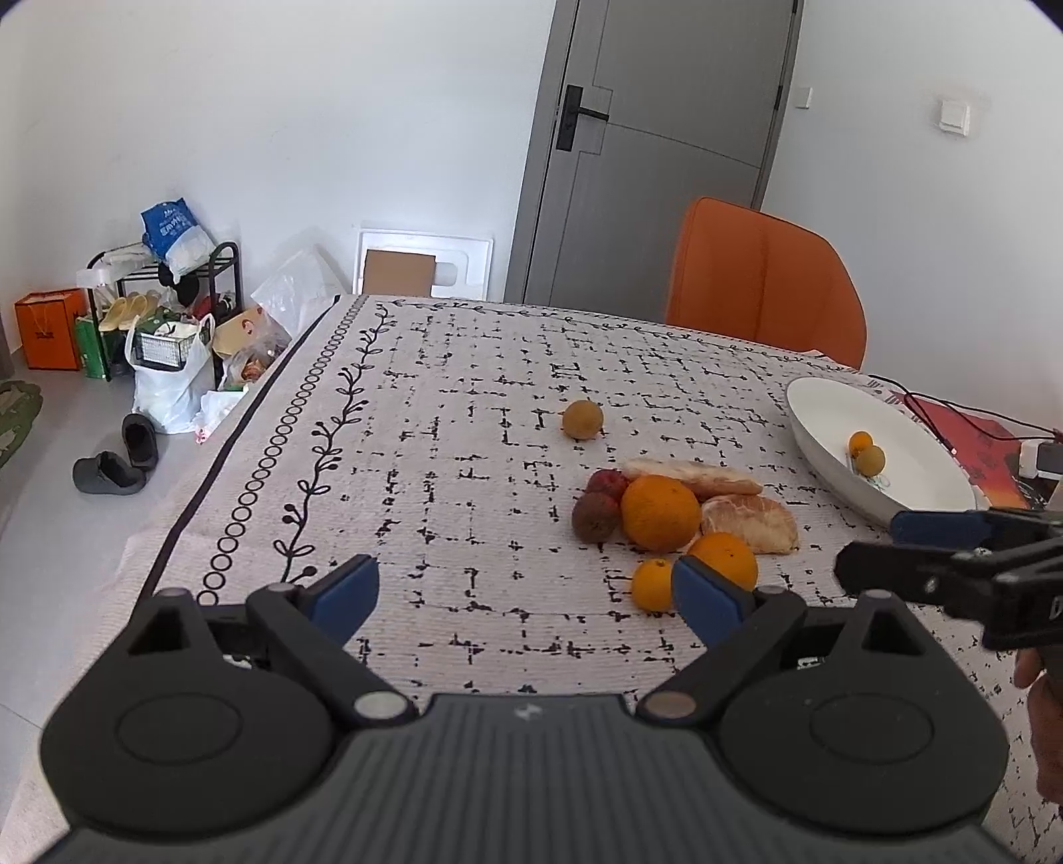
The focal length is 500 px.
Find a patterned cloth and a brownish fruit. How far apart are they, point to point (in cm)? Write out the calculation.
Patterned cloth: pixel (407, 439), depth: about 29.4 cm
Brownish fruit: pixel (596, 514), depth: about 24.4 cm
Difference in the image plane: about 11.3 cm
Depth difference = 29.4 - 24.4 = 5.0 cm
Straight-line distance = sqrt(difference in the image plane^2 + depth difference^2) = sqrt(11.3^2 + 5.0^2) = 12.4 cm
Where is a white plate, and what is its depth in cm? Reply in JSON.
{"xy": [921, 478], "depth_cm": 35.0}
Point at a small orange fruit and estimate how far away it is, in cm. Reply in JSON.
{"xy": [721, 550], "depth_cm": 21.7}
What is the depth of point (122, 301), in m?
1.303
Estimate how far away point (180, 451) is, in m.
1.267
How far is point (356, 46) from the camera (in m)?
1.146
